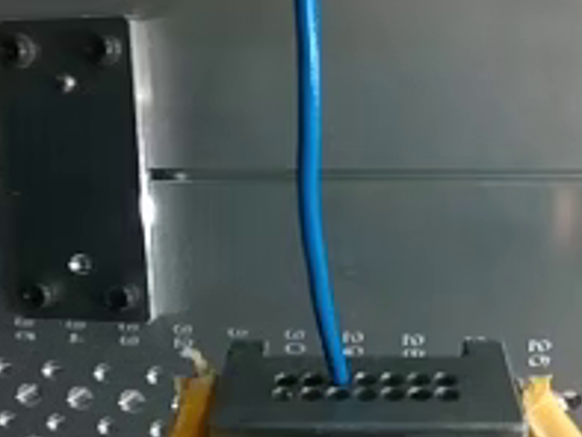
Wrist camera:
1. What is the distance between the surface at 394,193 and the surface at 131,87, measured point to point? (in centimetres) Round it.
9 centimetres.
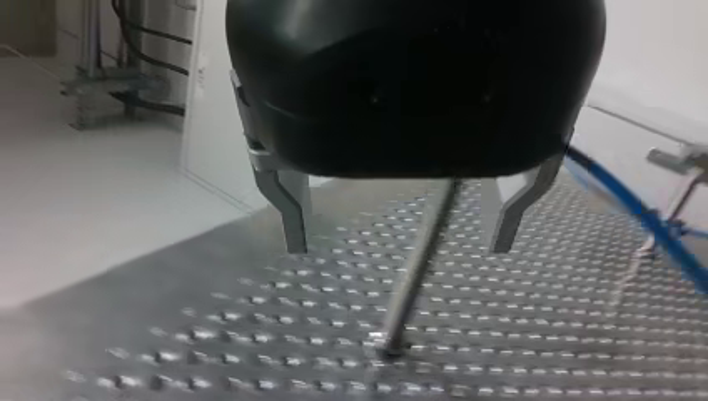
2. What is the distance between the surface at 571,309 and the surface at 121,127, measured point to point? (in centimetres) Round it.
191 centimetres.
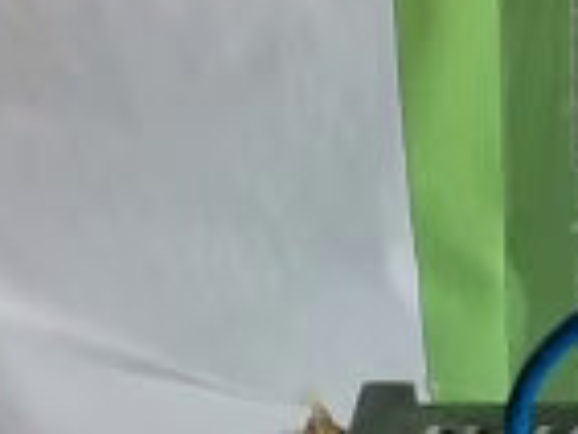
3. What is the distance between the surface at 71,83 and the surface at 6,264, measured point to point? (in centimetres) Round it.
9 centimetres.
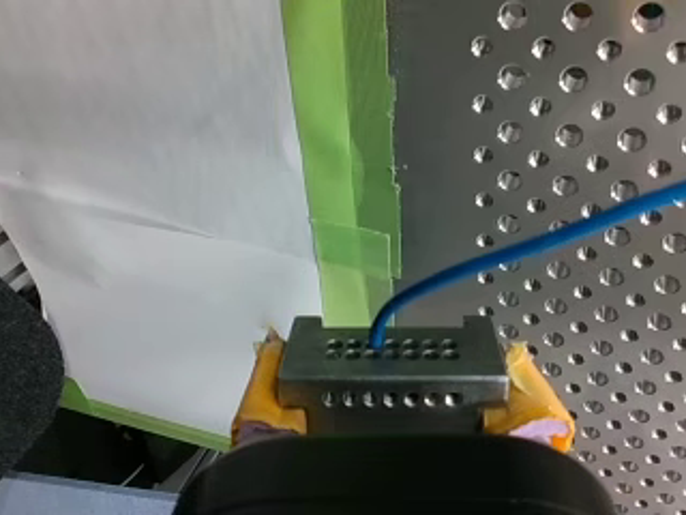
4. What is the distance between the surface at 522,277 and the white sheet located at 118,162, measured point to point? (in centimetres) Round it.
21 centimetres.
